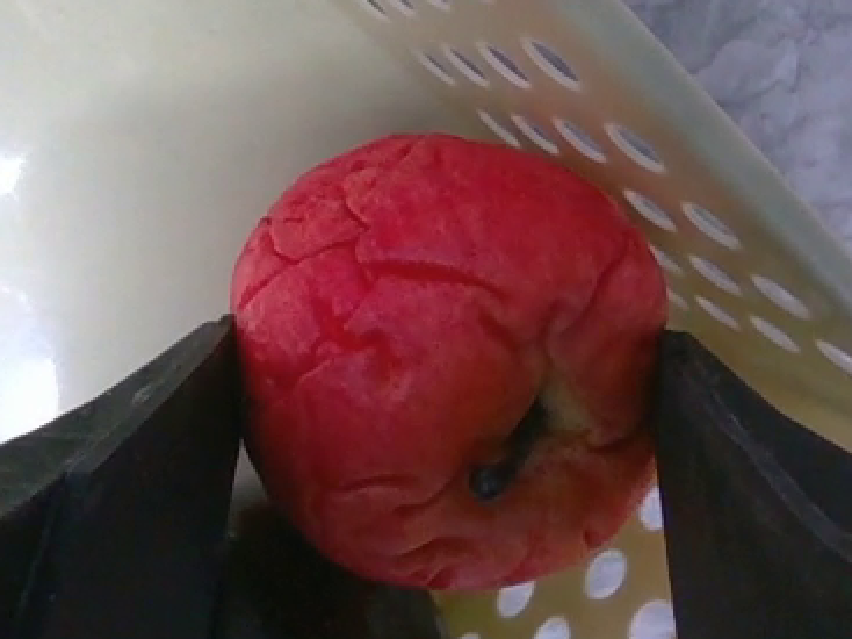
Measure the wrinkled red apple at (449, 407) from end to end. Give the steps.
Real span ≈ 5.8 cm
Edges: (449, 135), (449, 589)
Apparent span = 589 − 135 = 454 px
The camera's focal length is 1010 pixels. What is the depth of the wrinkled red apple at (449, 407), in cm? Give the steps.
Distance = focal length × real span / apparent span = 1010 × 5.8 / 454 = 12.9 cm
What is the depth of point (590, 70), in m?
0.11
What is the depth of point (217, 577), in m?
0.13
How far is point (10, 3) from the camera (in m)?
0.16
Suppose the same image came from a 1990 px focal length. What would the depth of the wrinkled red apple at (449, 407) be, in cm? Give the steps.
Distance = focal length × real span / apparent span = 1990 × 5.8 / 454 = 25.4 cm
